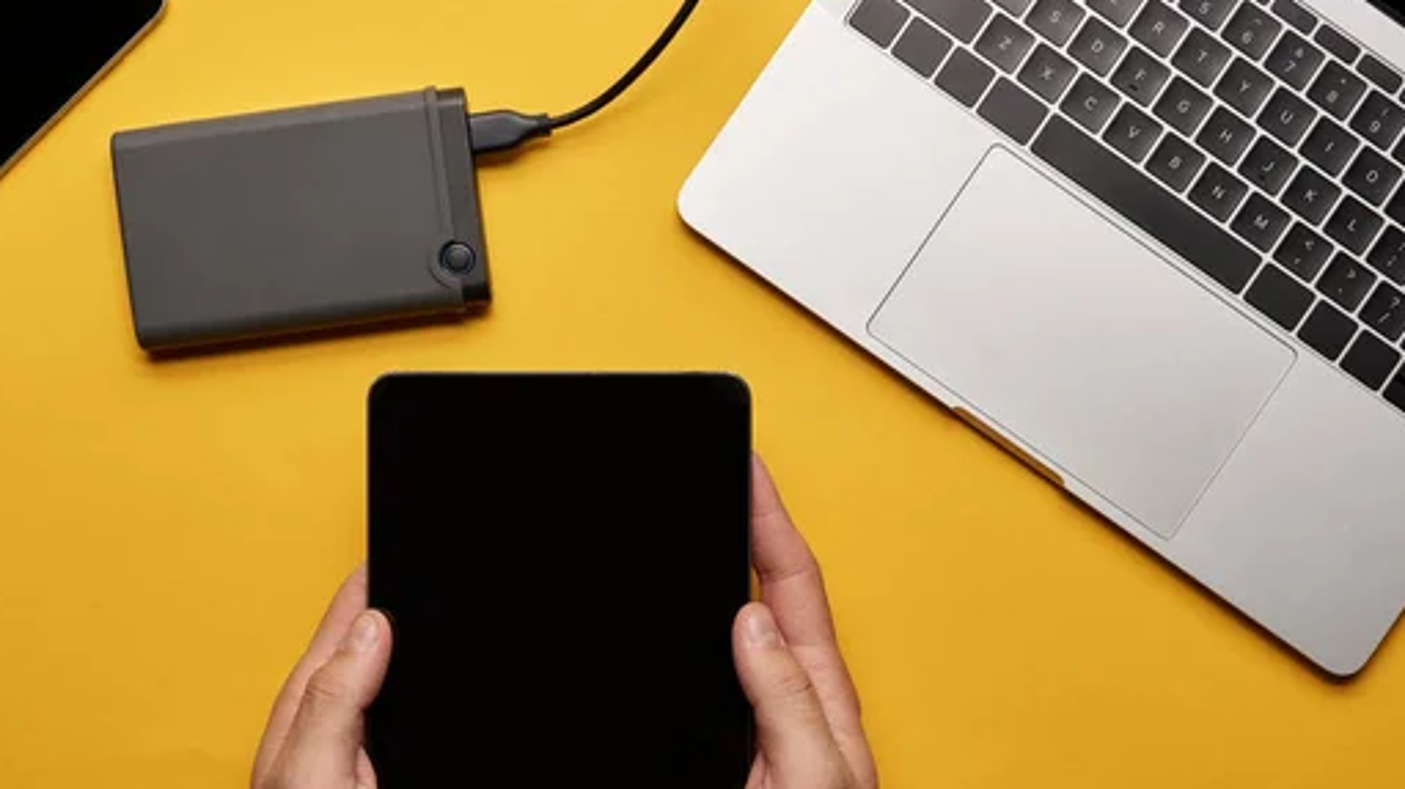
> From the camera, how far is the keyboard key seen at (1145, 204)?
876 mm.
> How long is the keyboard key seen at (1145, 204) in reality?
95 mm.
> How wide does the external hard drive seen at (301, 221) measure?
82 mm.
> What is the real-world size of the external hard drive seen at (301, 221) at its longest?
131 mm.
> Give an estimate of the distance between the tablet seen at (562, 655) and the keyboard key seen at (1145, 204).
271 mm.
